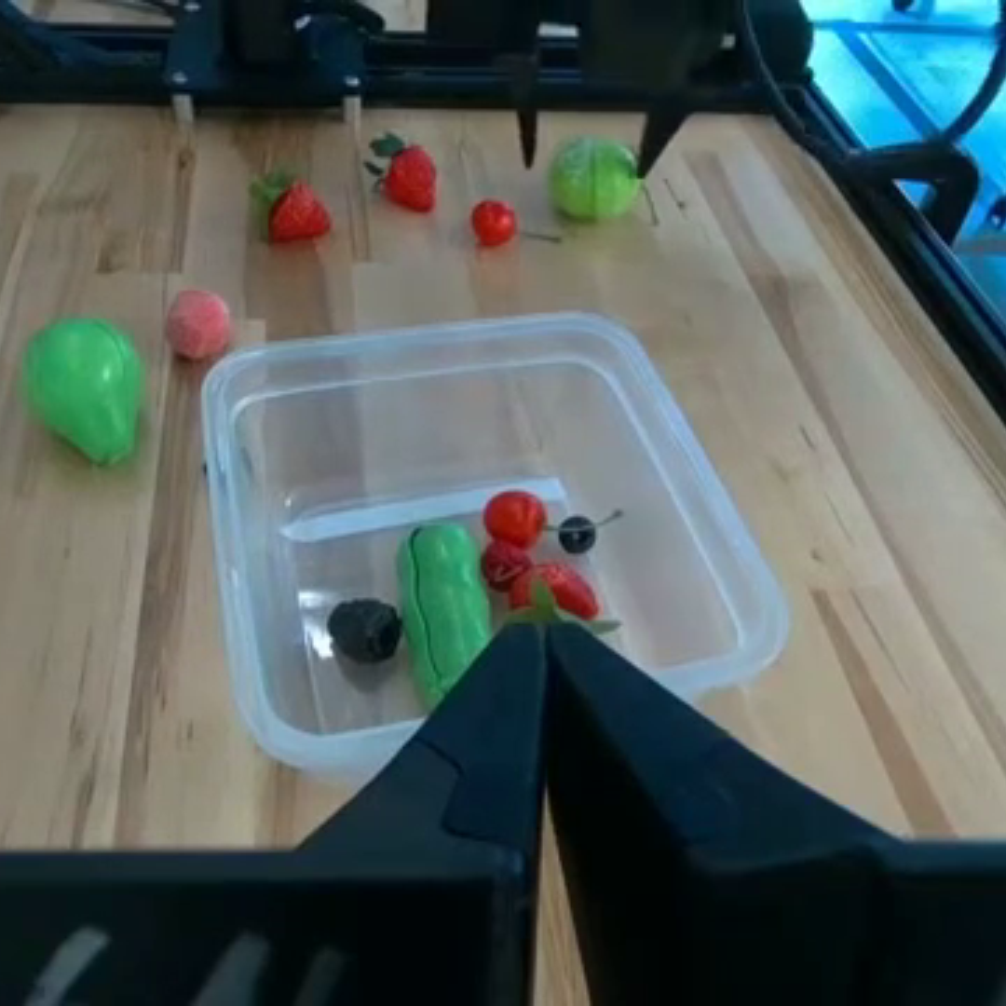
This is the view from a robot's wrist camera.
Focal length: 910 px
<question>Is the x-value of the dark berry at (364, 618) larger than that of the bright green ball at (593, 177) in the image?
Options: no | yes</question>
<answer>no</answer>
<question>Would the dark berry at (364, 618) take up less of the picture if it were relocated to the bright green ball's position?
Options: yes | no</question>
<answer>yes</answer>
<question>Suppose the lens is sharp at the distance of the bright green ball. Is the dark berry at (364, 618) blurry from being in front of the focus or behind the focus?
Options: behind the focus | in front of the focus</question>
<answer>in front of the focus</answer>
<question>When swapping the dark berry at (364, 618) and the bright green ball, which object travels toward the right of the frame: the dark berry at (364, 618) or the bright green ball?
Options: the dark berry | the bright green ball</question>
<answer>the dark berry</answer>
